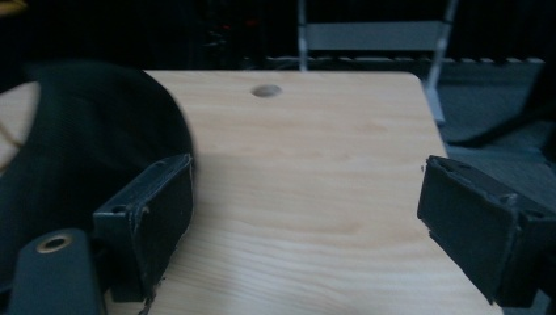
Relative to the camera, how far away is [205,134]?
39.6 centimetres

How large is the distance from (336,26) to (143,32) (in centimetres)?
107.3

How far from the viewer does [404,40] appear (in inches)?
61.65

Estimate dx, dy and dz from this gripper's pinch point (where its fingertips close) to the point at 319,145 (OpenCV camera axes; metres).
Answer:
(0.043, -0.022, 0.242)

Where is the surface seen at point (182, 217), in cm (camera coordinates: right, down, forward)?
(-2.9, 1.8, 8.8)

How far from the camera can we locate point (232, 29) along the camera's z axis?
2.02 metres

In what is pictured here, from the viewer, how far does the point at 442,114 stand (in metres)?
1.47

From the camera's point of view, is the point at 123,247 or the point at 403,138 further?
the point at 403,138

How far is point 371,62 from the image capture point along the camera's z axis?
2.05 metres

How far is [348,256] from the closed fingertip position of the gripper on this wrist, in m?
0.15

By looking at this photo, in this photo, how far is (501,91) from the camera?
162.1 cm

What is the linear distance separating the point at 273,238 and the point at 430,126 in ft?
0.83

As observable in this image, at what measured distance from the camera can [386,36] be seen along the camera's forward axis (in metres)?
1.58

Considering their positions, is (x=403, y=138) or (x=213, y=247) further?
(x=403, y=138)

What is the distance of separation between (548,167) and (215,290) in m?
1.41

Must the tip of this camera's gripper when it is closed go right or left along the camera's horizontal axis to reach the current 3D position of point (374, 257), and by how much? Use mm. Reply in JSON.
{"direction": "right", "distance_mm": 69}

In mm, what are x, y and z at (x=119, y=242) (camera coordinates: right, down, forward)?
(-35, 19, 62)

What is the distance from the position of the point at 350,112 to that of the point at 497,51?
2076 millimetres

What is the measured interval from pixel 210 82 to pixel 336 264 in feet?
1.41

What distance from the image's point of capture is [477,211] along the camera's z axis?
0.07 metres

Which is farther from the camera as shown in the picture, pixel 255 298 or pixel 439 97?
pixel 439 97

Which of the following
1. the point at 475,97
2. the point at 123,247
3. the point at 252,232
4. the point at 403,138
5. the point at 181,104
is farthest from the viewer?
the point at 475,97

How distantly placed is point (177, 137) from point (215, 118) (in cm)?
19.4

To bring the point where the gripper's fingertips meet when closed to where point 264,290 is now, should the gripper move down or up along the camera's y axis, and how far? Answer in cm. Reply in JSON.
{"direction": "down", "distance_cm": 9.4}

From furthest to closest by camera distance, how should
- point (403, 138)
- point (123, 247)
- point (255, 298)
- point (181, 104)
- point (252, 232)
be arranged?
point (181, 104) > point (403, 138) > point (252, 232) > point (255, 298) > point (123, 247)

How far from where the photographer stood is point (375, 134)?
360 mm

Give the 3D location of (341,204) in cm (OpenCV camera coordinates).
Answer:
(6.2, 4.5, 27.6)
